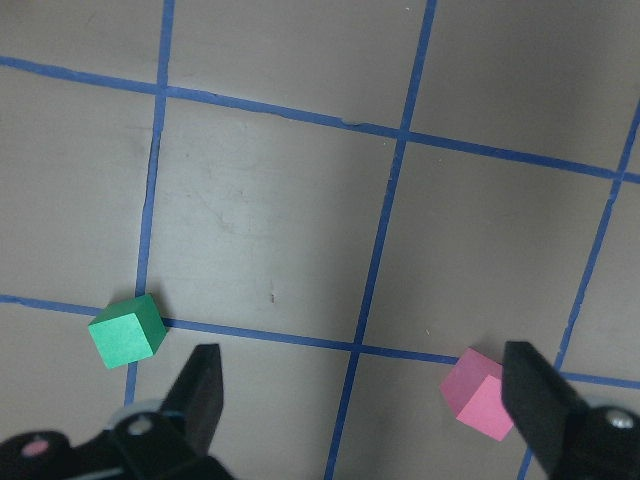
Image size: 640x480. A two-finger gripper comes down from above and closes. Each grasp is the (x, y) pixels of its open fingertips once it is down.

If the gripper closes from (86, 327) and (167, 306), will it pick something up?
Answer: Yes

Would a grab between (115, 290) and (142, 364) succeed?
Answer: Yes

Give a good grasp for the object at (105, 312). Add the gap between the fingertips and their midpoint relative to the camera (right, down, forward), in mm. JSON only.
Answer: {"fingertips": [[91, 315], [171, 342]], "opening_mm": 83, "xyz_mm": [-201, 92, 478]}

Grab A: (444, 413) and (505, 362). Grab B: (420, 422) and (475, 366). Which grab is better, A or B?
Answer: A

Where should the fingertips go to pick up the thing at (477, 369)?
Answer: [[434, 391], [509, 397]]

